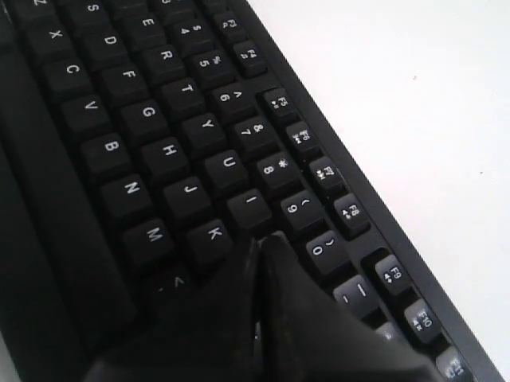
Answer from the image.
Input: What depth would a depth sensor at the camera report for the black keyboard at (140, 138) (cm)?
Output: 15.2 cm
